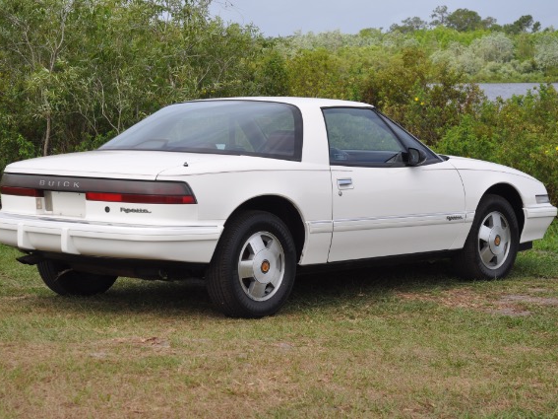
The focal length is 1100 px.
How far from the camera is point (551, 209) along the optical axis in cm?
952

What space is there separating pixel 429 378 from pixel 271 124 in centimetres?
268

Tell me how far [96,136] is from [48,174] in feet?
25.6

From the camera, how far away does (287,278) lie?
287 inches

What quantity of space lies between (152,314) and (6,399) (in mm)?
2482

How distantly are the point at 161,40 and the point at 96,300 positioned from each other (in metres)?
8.71

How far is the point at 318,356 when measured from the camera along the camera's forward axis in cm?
588

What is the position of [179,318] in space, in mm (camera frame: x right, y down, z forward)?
(-644, 708, 7101)

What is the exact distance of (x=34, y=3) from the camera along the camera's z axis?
14.2 metres

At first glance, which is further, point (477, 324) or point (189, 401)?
point (477, 324)

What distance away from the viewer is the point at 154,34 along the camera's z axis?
16.1 meters

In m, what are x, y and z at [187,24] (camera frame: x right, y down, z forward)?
(-1.32, -2.67, 15.80)

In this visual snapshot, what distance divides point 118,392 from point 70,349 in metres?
0.97

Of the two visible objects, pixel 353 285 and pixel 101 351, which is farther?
pixel 353 285

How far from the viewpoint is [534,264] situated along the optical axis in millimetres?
9963

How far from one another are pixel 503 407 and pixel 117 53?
34.6ft

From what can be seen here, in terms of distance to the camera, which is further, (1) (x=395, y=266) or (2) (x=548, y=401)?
(1) (x=395, y=266)

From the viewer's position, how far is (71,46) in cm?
1499

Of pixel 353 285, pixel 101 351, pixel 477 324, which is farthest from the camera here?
pixel 353 285

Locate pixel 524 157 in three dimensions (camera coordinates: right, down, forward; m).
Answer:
(3.16, -0.67, 14.16)

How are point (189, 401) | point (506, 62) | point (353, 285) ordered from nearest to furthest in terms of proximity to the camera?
point (189, 401), point (353, 285), point (506, 62)

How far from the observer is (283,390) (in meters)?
5.12

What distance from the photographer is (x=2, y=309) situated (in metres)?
7.24
